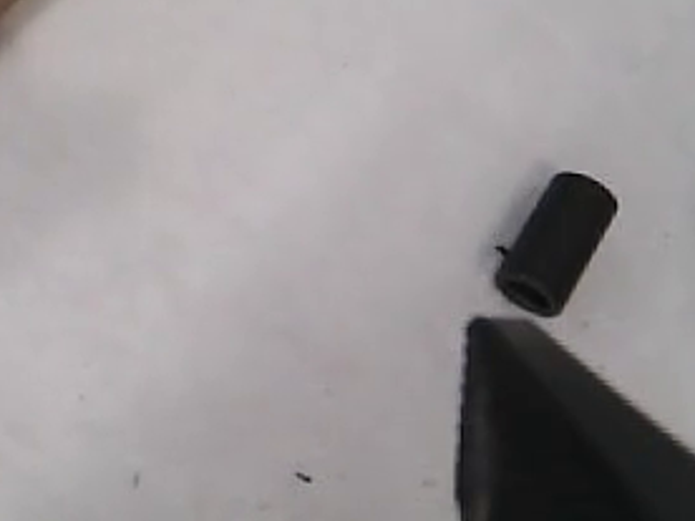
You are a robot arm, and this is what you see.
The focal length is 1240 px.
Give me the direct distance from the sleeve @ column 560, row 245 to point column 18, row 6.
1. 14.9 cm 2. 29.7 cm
1. 14.9 cm

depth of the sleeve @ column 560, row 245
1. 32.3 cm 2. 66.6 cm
1. 32.3 cm

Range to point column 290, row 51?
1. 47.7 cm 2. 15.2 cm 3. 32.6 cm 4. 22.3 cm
3. 32.6 cm

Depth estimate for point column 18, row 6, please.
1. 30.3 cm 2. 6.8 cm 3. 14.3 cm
1. 30.3 cm

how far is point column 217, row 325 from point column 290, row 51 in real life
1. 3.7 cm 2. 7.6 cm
2. 7.6 cm

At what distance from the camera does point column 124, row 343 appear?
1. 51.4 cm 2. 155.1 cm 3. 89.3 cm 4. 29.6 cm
4. 29.6 cm

